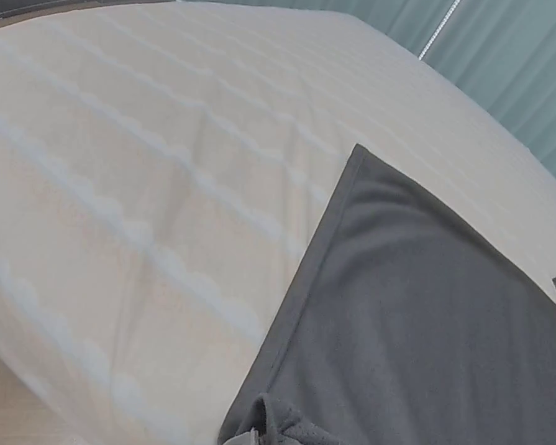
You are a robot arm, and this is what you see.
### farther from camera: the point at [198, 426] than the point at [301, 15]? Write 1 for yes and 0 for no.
0

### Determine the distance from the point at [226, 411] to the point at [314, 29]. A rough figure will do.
around 85 cm

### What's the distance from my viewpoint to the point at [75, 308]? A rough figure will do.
around 16 cm

